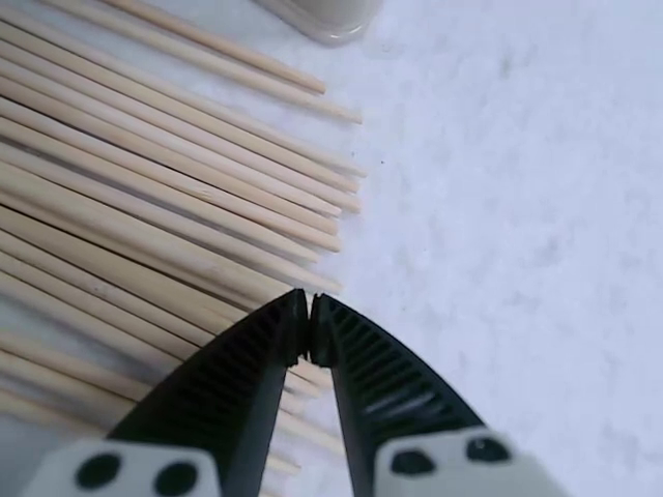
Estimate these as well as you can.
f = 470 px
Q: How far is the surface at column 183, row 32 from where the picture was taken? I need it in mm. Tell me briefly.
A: Looking through the camera, the surface at column 183, row 32 is about 186 mm away.
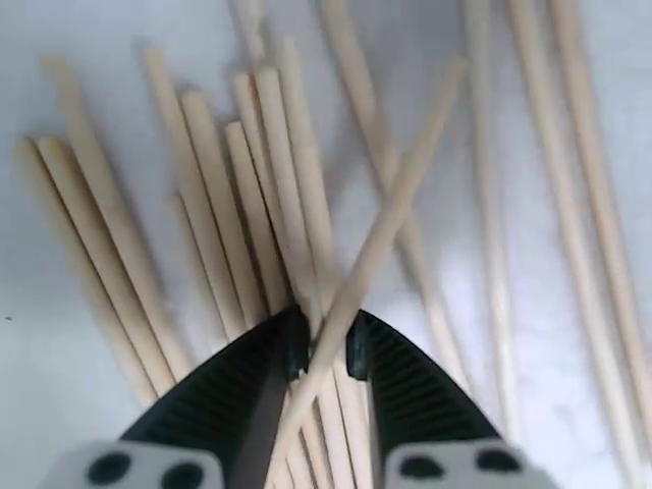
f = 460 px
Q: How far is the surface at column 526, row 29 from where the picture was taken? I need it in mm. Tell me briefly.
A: Looking through the camera, the surface at column 526, row 29 is about 111 mm away.
